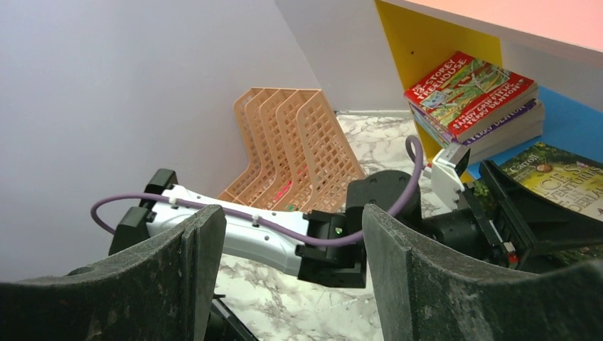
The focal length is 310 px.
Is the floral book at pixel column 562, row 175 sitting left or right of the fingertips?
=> right
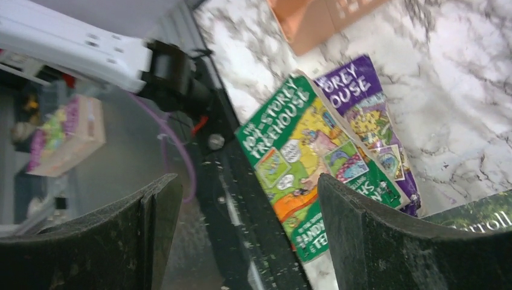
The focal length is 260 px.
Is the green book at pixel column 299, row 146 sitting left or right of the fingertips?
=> right
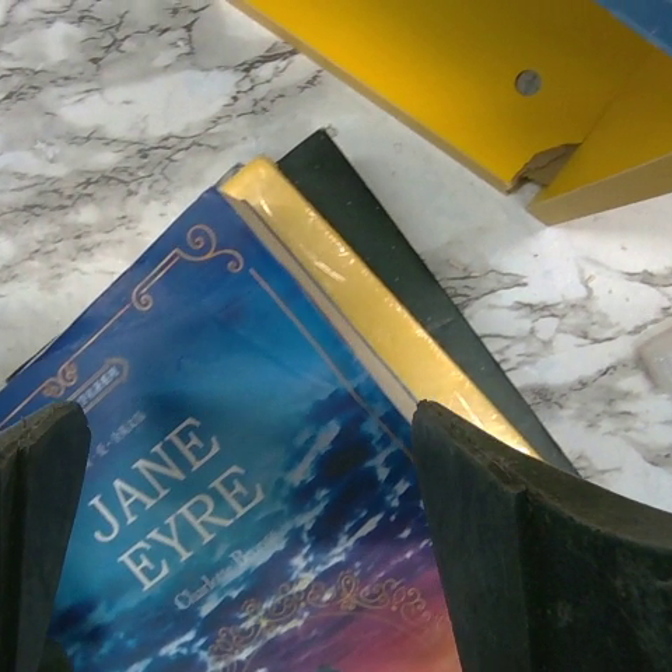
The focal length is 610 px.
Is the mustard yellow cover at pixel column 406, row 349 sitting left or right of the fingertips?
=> right
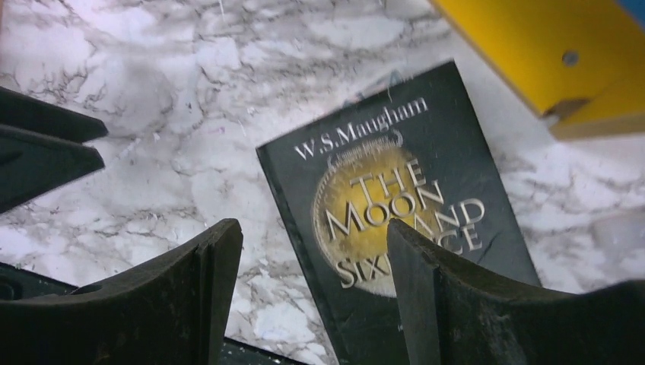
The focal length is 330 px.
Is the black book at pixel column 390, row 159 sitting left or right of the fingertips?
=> right
